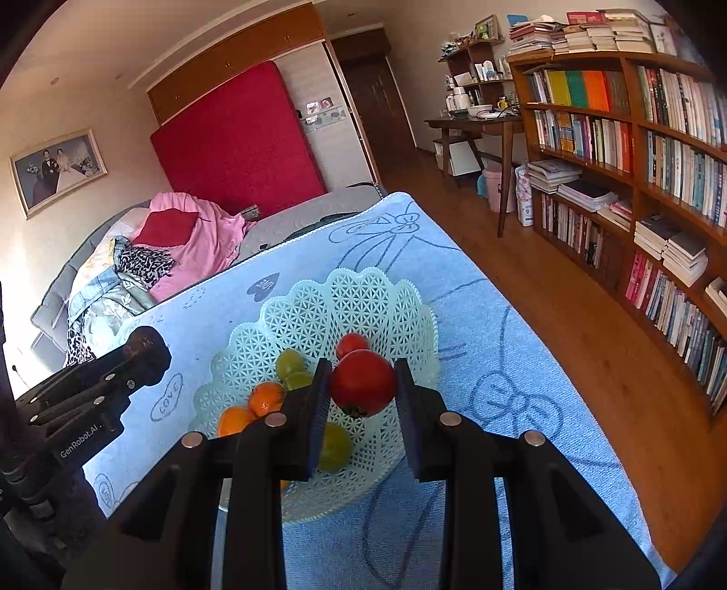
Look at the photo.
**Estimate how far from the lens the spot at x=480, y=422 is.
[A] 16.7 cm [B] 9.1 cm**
A

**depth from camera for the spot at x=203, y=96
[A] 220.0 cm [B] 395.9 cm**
A

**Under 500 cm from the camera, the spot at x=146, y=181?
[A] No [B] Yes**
B

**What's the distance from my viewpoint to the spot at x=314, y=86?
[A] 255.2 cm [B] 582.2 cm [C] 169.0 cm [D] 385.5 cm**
A

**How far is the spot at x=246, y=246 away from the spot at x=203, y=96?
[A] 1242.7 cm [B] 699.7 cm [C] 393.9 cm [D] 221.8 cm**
D

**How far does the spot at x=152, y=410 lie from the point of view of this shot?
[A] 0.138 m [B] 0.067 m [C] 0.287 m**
C

